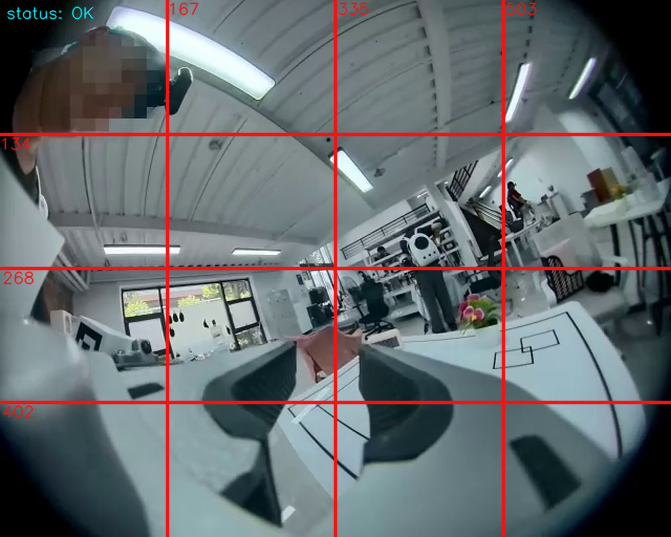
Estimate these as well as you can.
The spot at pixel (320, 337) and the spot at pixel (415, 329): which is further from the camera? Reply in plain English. The spot at pixel (415, 329) is farther.
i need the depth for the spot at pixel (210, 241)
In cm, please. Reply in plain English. Estimated at 265 centimeters.
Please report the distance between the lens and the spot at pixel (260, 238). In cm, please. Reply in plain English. It's 301 centimeters away.
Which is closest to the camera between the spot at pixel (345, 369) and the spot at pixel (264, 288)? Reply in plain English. The spot at pixel (345, 369).
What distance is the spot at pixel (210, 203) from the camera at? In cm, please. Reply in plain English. That's 187 centimeters.
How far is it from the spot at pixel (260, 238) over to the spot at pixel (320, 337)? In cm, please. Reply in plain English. 243 centimeters or so.
